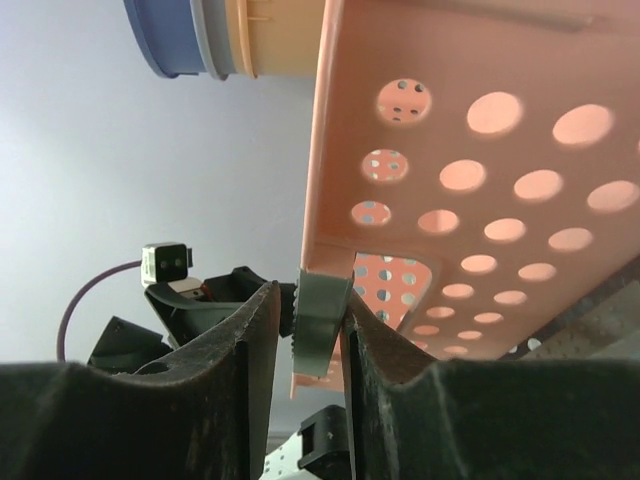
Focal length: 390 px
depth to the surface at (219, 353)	0.083 meters
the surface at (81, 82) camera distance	0.623 meters
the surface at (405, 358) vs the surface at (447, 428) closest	the surface at (447, 428)
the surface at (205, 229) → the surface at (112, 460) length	0.704 meters
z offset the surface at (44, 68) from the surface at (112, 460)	0.570 meters
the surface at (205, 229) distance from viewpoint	0.717 meters
